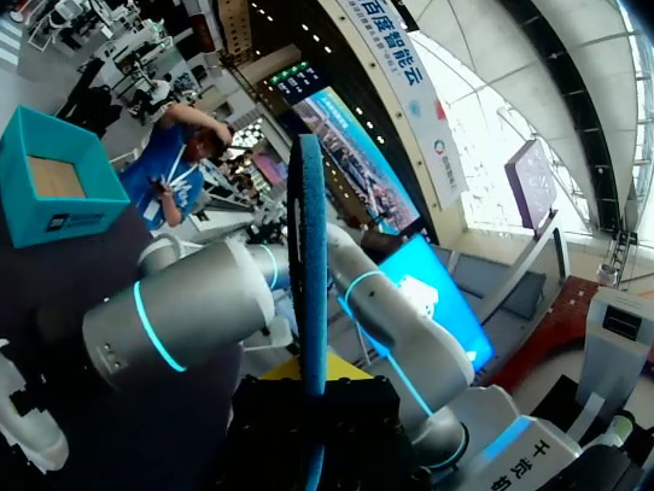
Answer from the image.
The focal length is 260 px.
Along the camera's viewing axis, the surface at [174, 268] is 0.2 m out.
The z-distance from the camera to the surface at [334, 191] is 7.7 m.
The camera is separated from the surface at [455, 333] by 1.4 m.
